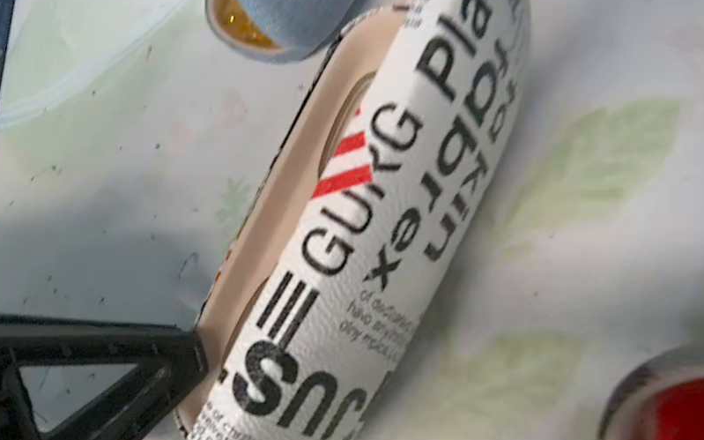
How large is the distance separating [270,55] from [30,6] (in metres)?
0.28

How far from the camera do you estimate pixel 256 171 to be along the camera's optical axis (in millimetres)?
263

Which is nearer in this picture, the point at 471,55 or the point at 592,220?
the point at 471,55

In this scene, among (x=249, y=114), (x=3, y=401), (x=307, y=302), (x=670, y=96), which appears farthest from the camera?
(x=249, y=114)

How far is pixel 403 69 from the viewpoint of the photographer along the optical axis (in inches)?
5.53

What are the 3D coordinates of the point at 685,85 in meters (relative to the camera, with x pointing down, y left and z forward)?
(-0.035, -0.095, 0.185)

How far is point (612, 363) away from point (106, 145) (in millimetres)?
279

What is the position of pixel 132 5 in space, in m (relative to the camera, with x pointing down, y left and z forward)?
(-0.120, 0.135, 0.366)

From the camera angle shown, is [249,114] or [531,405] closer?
[531,405]

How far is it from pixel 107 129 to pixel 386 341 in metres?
0.25

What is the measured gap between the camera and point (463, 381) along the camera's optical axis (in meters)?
0.18

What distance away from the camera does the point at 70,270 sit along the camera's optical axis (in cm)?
31.2

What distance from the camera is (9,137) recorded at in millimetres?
398

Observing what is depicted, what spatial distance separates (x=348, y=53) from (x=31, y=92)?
1.007 ft

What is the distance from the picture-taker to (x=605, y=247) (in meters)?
0.18

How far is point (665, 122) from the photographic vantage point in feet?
0.60

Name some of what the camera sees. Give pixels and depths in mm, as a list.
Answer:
- printed lid [379,246]: 143 mm

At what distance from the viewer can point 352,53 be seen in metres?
0.19
